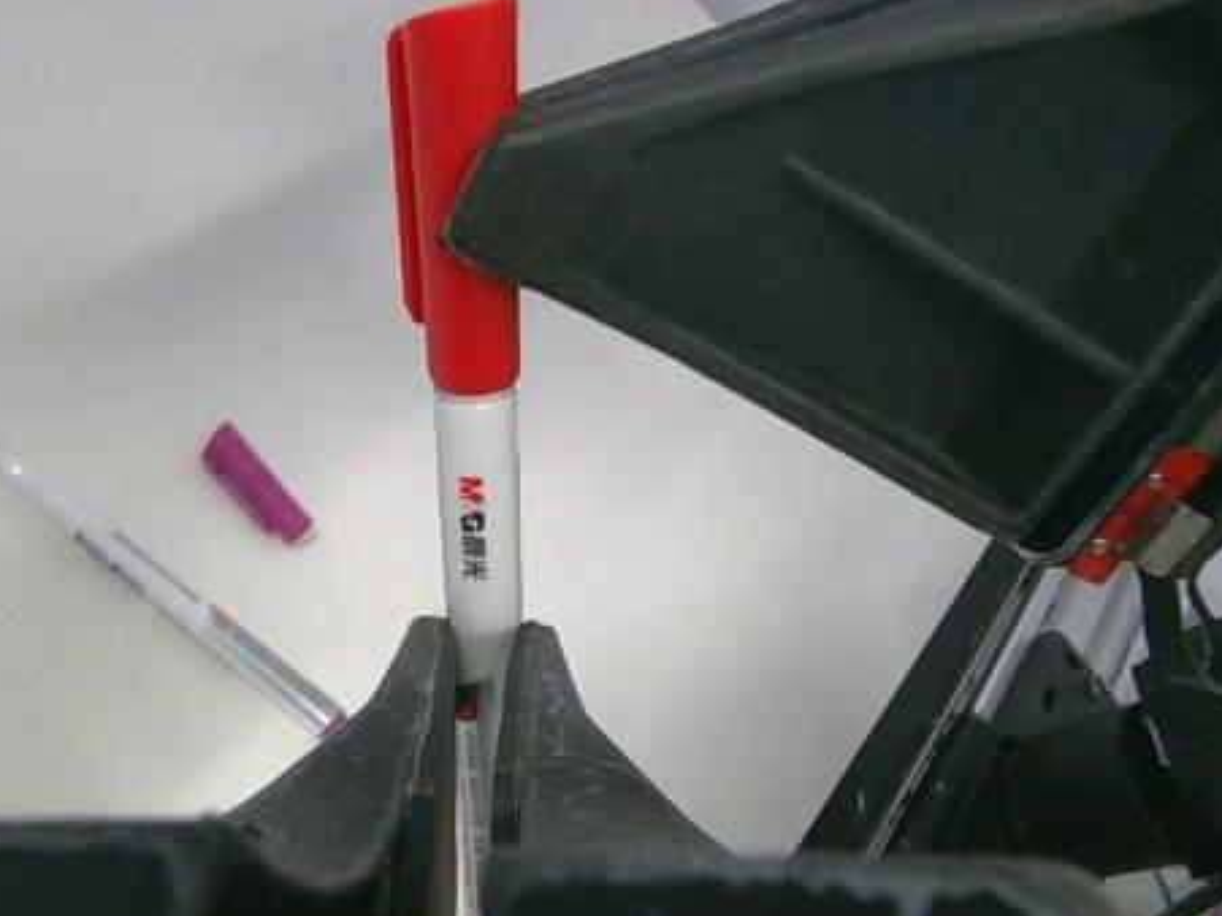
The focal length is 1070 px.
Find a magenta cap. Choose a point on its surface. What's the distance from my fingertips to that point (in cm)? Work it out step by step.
Where the fingertips would meet: pixel (547, 659), depth ≈ 14.9 cm
Magenta cap: pixel (231, 462), depth ≈ 32.6 cm
Forward = object depth - fingertip depth = 32.6 - 14.9 = 17.7 cm
Right of the fingertips ≈ -9.6 cm
Down from the fingertips ≈ -3.8 cm
Straight-line distance = √(forward² + right² + down²) = √(17.7² + (-9.6)² + (-3.8)²) = 20.5 cm
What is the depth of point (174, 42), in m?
0.399
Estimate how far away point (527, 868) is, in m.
0.034
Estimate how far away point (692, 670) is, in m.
0.398
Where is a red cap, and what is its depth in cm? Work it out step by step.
Pixel: (453, 55)
Opposite edges: (452, 9), (455, 391)
Size in the image = √((455 - 452)² + (391 - 9)²) = 382 px
True size ≈ 3.9 cm
Distance from the camera = focal length × true size / size in the image = 1070 × 3.9 / 382 = 10.9 cm
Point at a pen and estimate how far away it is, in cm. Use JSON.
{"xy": [98, 537], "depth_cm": 30.0}
